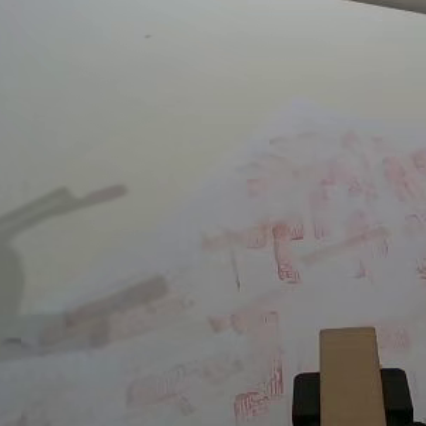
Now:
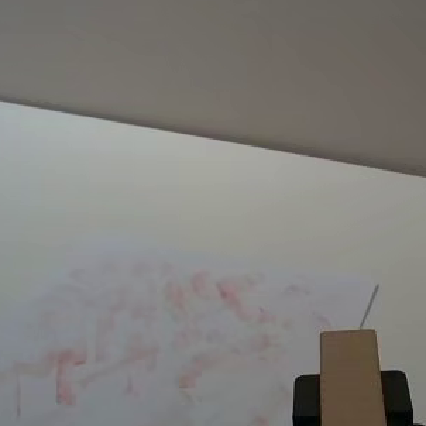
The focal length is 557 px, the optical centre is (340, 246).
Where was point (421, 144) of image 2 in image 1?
out of view
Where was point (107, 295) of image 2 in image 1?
[316, 167]
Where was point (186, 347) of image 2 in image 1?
[421, 232]
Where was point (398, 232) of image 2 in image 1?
out of view
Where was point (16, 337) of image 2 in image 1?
[222, 203]
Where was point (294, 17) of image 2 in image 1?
out of view
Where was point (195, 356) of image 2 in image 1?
out of view
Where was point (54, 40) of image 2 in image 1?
out of view
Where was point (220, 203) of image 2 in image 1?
out of view
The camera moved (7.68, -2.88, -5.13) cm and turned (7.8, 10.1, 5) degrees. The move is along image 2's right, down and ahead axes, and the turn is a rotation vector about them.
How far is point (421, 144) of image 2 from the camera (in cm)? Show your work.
Same point in image 1: out of view, so can't triangulate
Depth ≈ 48.3 cm
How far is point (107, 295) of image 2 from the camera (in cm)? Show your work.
Same point in image 1: (316, 167)
Lens distortion: small
Corrected for the turn = (316, 167) rotated by (-7.8, -10.1, -5) degrees = (213, 249)
Shift in x = 213 - 107 = 106 px
Pixels from centre = 213 - 340 = -127 px
Depth = (focal length × move right - pixels from centre × move ahead) / shift = (557 × 7.68 - (-127) × (-5.13)) / 106 = (4277.76 - 651.51) / 106 = 3626.25 / 106 = 34.2 cm
